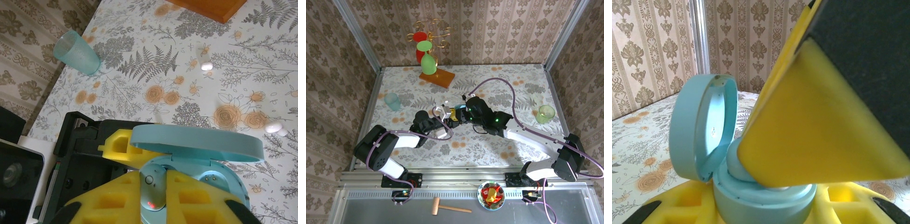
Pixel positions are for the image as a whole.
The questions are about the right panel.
measured distance the pale blue charging case near 765,198 to the point at 833,199: 3 cm
farther object (the point at 837,26 | the pale blue charging case near 765,198): The pale blue charging case near 765,198
line length the point at 775,20 to the point at 734,66: 25 cm
distance from camera to the point at 734,66: 77 cm
